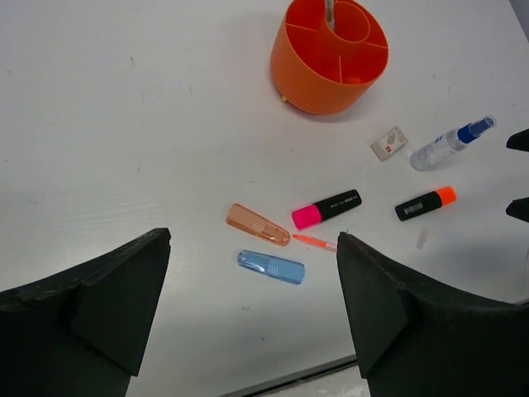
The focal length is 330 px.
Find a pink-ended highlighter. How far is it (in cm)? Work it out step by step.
Position in the image: (320, 211)
Endpoints: (323, 199), (330, 218)
Size in the image = √((330 − 323)² + (218 − 199)²) = 20 px
True size ≈ 2.6 cm
Distance from the camera = focal length × true size / size in the image = 330 × 2.6 / 20 = 42.9 cm
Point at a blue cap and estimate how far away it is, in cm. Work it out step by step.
Position in the image: (287, 270)
Endpoints: (237, 257), (303, 275)
Size in the image = √((303 − 237)² + (275 − 257)²) = 68 px
True size ≈ 8.5 cm
Distance from the camera = focal length × true size / size in the image = 330 × 8.5 / 68 = 41.2 cm
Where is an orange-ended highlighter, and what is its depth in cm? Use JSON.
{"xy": [443, 196], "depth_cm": 48.7}
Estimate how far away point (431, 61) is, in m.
0.588
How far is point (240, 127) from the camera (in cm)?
44.9
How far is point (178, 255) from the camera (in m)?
0.381
